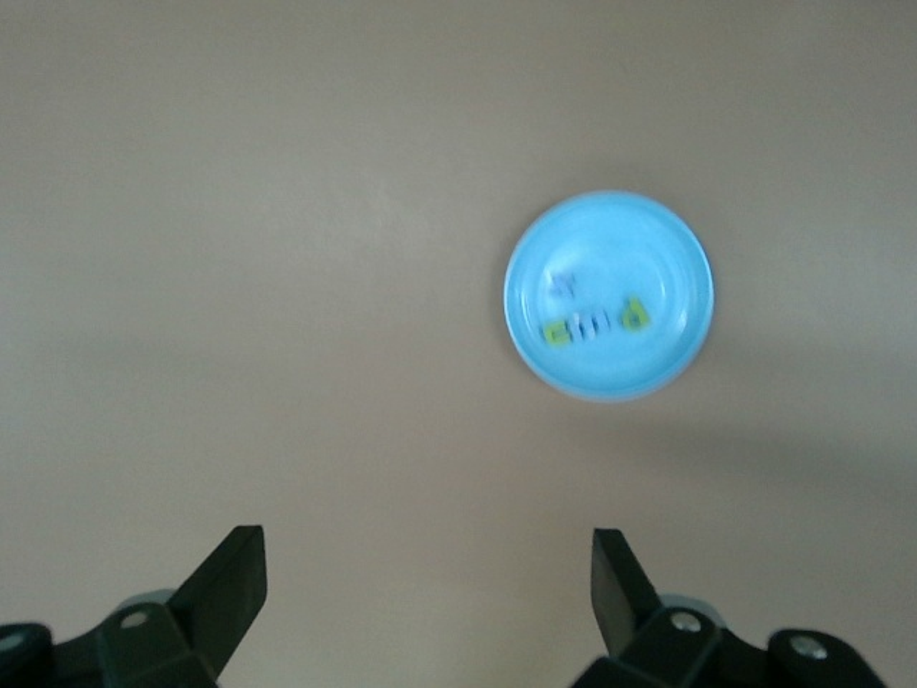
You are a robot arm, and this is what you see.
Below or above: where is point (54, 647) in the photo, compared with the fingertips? Below.
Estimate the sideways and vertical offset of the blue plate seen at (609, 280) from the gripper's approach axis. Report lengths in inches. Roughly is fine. 6 inches to the right and 4 inches up.
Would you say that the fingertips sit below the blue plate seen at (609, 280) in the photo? Yes.
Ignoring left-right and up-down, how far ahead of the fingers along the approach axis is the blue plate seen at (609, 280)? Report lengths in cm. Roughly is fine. 41 centimeters.
